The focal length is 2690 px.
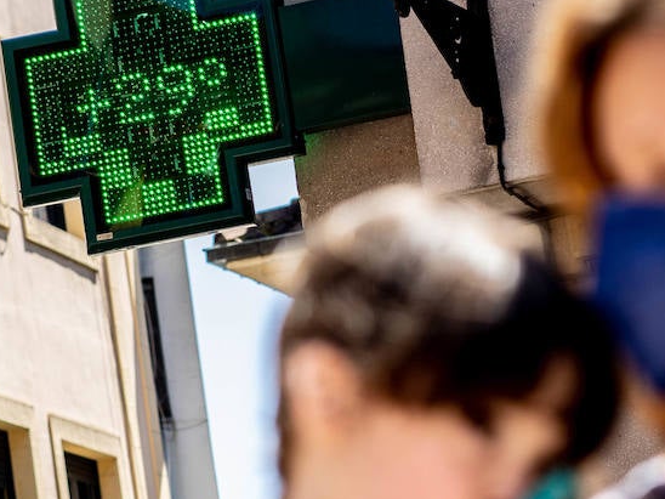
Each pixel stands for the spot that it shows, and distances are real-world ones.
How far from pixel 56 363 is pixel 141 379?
217 centimetres

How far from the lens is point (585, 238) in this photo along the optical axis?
2274mm

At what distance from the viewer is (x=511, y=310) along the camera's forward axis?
202 centimetres

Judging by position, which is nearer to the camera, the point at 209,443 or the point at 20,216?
the point at 20,216

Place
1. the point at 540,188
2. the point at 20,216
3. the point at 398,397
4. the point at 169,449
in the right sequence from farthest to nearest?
the point at 169,449, the point at 20,216, the point at 540,188, the point at 398,397

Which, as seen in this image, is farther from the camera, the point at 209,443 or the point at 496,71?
the point at 209,443

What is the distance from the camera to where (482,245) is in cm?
205

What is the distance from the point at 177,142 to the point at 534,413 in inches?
364

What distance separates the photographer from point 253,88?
11070 mm

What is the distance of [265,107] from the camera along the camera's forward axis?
35.8 feet

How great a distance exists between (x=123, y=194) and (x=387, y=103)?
4.22 feet

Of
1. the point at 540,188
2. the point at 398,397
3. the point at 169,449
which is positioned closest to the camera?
the point at 398,397

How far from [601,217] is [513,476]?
211 millimetres

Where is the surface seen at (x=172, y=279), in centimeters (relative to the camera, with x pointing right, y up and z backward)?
(-183, -35, -3118)

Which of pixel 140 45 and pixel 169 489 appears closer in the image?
pixel 140 45

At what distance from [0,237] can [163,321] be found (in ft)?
21.2

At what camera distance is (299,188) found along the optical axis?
11038 millimetres

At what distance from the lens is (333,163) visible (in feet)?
36.1

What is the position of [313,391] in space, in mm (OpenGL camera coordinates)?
(-15, -111, -2099)

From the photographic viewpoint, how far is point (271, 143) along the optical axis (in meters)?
10.8

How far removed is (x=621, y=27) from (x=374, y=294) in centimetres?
31

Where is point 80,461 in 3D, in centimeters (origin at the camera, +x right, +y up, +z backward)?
(-246, -208, -2648)

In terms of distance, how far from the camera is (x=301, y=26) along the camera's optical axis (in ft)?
35.8
